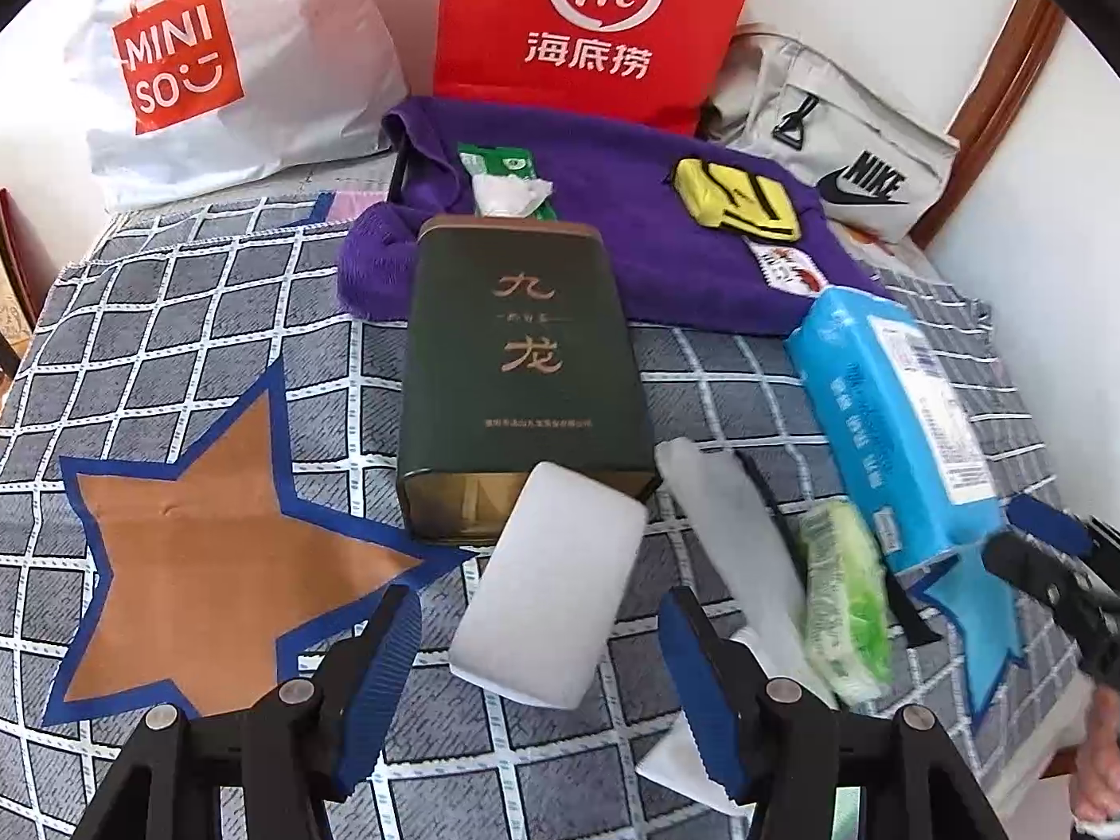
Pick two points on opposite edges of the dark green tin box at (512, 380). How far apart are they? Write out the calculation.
Actual size ~ 7.7 cm
Edge pixels: (401, 377), (642, 385)
Size in the image = sqrt((642 - 401)**2 + (385 - 377)**2) = 241 px
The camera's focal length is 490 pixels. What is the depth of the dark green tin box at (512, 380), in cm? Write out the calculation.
Distance = focal length * actual size / size in the image = 490 * 7.7 / 241 = 15.7 cm
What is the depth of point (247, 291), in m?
0.22
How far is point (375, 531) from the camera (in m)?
0.18
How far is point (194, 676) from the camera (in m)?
0.14
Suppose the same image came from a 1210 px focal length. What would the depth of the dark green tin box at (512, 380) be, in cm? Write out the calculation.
Distance = focal length * actual size / size in the image = 1210 * 7.7 / 241 = 38.7 cm
